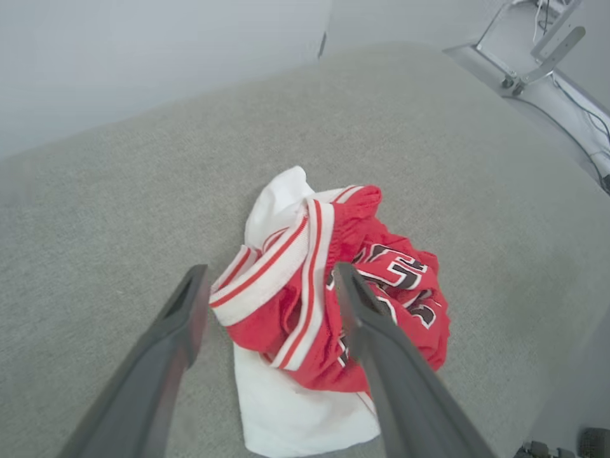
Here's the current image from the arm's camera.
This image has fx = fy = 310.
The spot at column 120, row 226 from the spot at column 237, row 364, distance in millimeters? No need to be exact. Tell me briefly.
The distance is about 153 mm.
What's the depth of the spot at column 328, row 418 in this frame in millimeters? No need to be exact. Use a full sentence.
The camera is 214 mm from the spot at column 328, row 418.
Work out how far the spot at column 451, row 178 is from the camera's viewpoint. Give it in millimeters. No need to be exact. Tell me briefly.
Close to 389 mm.
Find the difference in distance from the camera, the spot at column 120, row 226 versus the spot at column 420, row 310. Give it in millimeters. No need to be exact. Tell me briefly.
The spot at column 120, row 226 is 49 mm farther back.
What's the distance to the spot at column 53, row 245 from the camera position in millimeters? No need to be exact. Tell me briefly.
Depth: 237 mm.
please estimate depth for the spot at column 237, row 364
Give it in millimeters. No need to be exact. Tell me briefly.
I'd say 220 mm.
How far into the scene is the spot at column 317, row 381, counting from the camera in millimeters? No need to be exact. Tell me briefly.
I'd estimate 205 mm.
